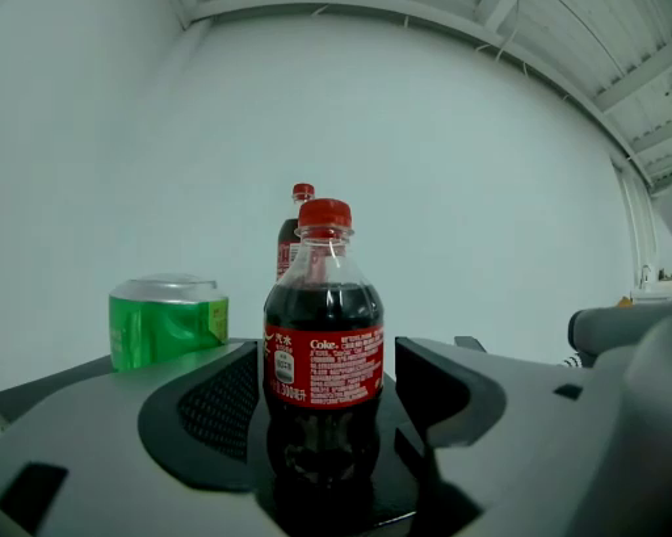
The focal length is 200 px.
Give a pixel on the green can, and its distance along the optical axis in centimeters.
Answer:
(168, 319), 6.8 centimeters

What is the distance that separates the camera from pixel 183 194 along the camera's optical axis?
0.490 metres

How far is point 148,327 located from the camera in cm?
6.2

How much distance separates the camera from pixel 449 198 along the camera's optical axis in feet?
1.768

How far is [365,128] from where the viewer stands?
21.01 inches

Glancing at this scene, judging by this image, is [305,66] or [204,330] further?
[305,66]

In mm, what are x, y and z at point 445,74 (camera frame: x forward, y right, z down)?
(578, 504, -844)

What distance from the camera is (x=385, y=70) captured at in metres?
0.556

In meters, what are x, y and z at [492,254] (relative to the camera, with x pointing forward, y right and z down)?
(0.541, 0.497, -0.034)

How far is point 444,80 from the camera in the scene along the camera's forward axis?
57.3 centimetres

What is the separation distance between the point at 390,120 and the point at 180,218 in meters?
0.739

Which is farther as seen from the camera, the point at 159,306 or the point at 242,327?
the point at 242,327

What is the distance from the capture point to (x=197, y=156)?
1.627 feet

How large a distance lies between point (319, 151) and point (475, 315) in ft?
2.213

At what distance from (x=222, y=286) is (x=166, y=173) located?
43.9 centimetres

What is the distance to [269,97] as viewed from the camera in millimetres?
520

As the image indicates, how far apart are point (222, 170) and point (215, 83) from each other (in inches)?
17.71

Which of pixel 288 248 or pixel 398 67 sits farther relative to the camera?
pixel 398 67
